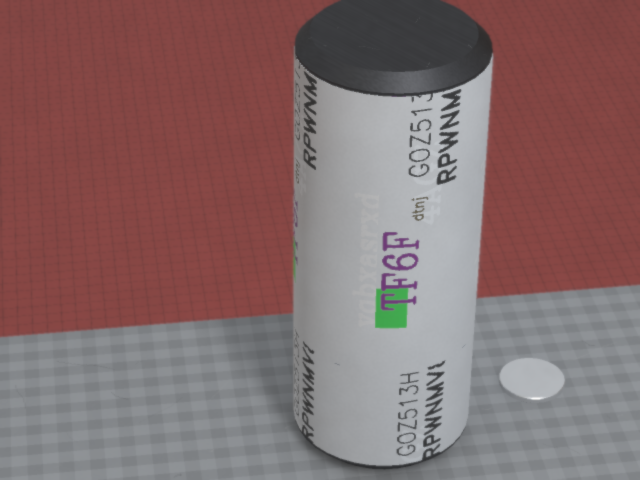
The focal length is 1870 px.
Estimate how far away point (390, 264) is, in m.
0.507
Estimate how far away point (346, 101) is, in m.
0.482
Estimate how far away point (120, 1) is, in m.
2.216
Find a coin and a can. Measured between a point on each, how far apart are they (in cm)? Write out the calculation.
Coin: pixel (531, 380), depth ≈ 58.5 cm
Can: pixel (387, 226), depth ≈ 50.0 cm
Gap in the image plane ≈ 6.8 cm
Depth gap = 58.5 − 50.0 = 8.5 cm
Distance = √(gap in the image plane² + depth gap²) = √(6.8² + 8.5²) = 10.9 cm
